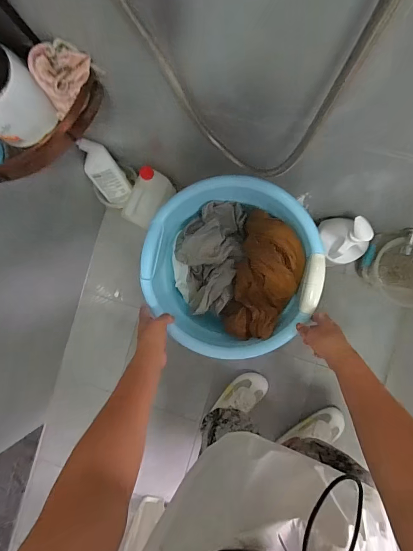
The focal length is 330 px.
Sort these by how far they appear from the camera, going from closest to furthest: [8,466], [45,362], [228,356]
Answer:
[228,356] → [45,362] → [8,466]

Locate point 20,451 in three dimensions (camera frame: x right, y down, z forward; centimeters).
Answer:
(-63.5, 60.3, 112.7)

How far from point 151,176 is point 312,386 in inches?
31.89

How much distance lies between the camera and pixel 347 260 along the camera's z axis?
0.890 meters

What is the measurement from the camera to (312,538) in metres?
0.473

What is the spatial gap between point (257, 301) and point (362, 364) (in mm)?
236

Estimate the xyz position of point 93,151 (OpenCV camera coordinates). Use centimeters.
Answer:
(-31.0, -34.0, 90.4)

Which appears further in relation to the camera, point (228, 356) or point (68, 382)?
point (68, 382)

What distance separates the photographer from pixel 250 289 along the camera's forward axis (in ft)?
2.158

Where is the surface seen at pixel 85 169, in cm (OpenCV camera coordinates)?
(-34.1, -29.9, 93.0)

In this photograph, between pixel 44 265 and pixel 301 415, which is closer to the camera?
pixel 44 265

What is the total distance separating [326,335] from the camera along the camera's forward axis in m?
0.526

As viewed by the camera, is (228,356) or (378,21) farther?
(228,356)

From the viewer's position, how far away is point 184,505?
0.562 metres

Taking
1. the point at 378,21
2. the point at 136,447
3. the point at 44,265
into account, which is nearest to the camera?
the point at 378,21

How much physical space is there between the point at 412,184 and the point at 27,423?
1.306 m

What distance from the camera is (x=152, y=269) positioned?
26.00 inches

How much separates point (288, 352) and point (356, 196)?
52.0 centimetres

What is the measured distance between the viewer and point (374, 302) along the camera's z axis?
106.8 cm

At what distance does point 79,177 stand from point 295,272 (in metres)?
0.650

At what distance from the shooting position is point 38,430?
1125 mm

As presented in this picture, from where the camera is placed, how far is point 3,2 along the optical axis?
0.418 metres

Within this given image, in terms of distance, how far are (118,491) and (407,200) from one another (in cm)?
89.5
